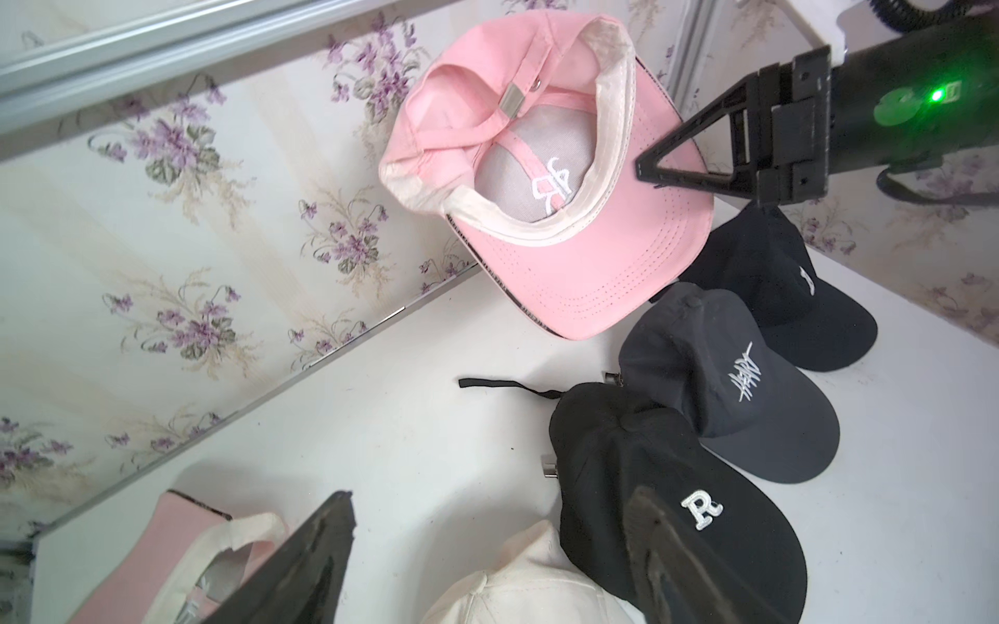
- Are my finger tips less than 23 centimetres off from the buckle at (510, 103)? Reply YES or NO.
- NO
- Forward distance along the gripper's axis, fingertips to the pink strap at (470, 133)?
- 10.3 inches
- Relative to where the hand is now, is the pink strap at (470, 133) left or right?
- Left
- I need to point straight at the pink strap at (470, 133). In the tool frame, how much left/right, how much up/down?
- Left 0.8 inches, then up 3.1 inches
